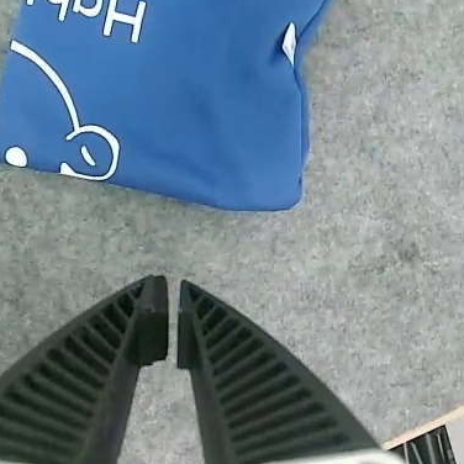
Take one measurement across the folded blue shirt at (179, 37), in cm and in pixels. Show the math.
Real size ≈ 13.6 cm
Edge pixels: (21, 5), (303, 62)
Apparent size = sqrt((303 - 21)^2 + (62 - 5)^2) = 288 px
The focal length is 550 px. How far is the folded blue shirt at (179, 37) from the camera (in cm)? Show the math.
Depth = focal length * real size / apparent size = 550 * 13.6 / 288 = 26.0 cm
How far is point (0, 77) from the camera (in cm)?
26.7
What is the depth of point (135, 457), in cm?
28.6
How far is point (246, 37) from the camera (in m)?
0.27
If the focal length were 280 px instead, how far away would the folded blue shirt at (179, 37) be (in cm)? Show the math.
Depth = focal length * real size / apparent size = 280 * 13.6 / 288 = 13.2 cm
